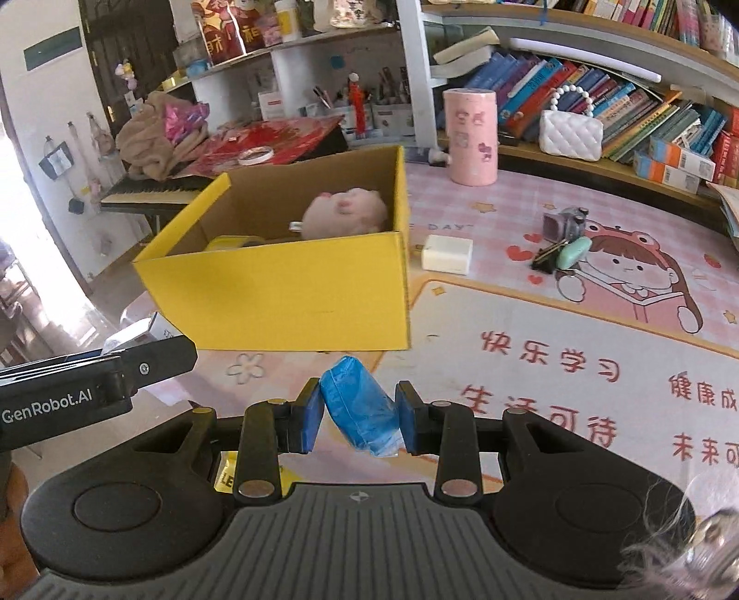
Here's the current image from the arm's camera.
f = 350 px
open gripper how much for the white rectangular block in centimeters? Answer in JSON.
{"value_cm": 5}

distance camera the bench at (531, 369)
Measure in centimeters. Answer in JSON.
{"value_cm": 26}

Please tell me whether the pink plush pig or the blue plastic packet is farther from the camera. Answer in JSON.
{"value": "pink plush pig"}

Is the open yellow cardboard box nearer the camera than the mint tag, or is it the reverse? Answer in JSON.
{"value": "open yellow cardboard box"}

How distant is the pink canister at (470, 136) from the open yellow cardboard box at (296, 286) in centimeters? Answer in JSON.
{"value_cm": 41}

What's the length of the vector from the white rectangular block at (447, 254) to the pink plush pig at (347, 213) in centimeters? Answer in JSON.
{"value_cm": 12}

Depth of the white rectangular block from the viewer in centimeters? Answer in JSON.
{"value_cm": 36}

